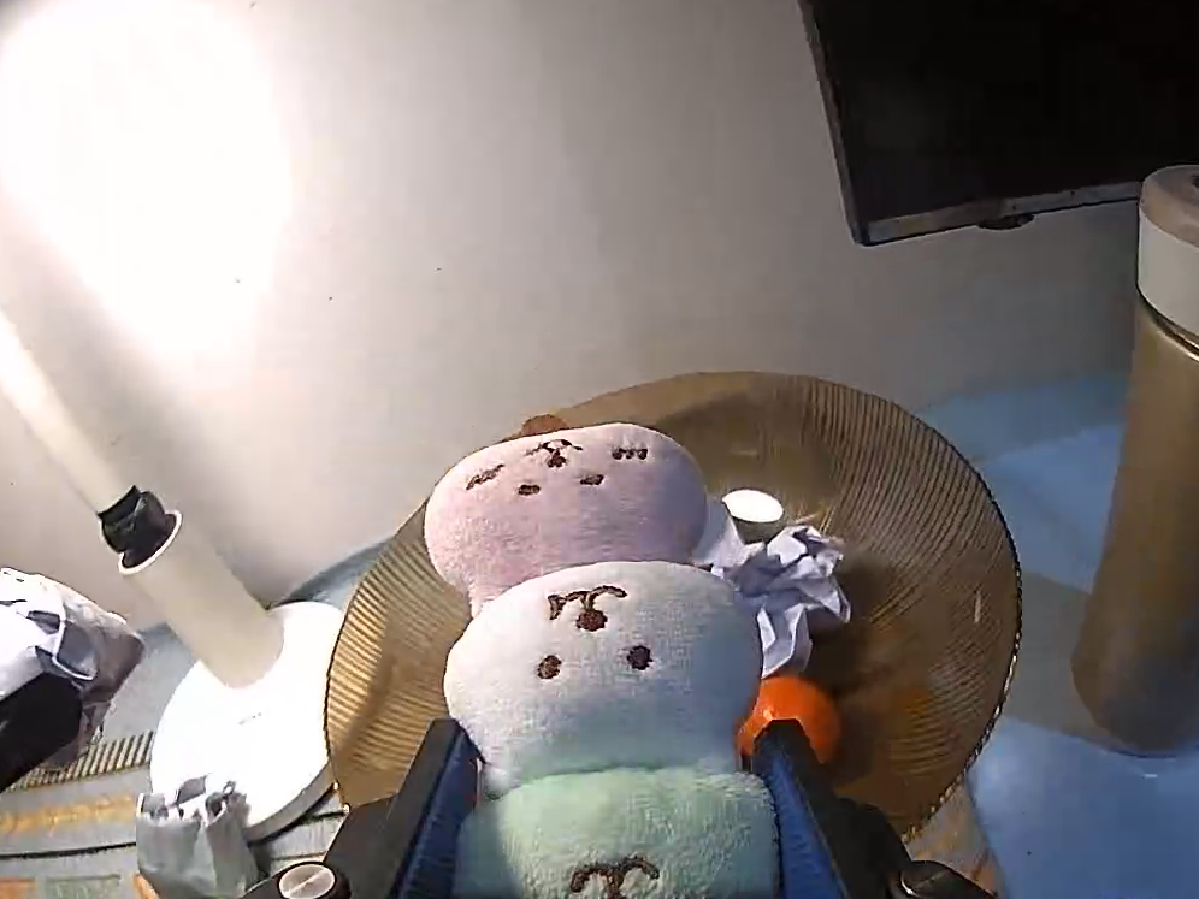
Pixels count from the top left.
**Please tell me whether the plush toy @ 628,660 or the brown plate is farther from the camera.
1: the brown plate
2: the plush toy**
1

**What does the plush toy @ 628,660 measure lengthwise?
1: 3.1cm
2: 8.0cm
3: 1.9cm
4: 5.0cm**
4

